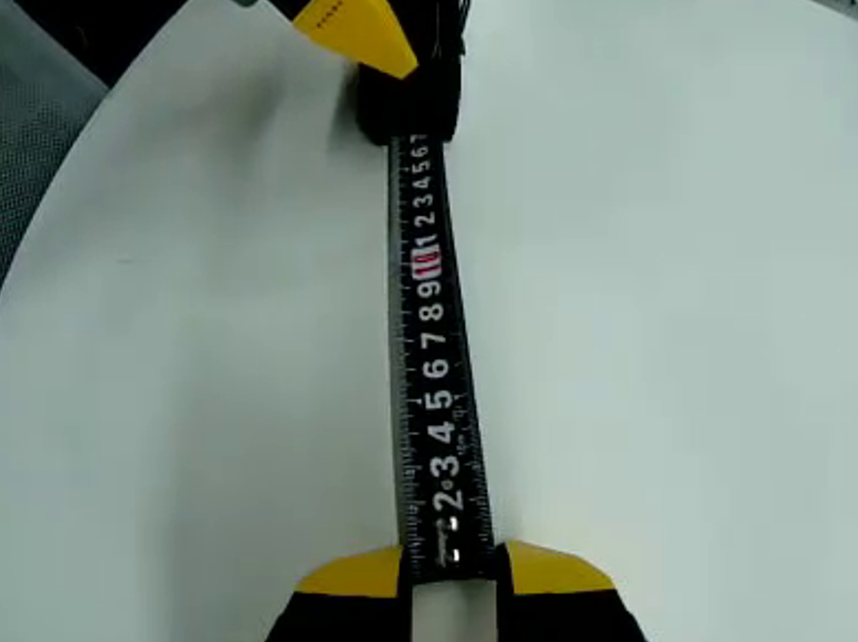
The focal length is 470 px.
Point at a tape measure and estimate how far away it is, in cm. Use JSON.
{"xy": [444, 504], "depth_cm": 11.6}
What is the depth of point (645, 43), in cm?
26.1
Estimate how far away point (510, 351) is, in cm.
15.8
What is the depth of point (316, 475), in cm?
13.8
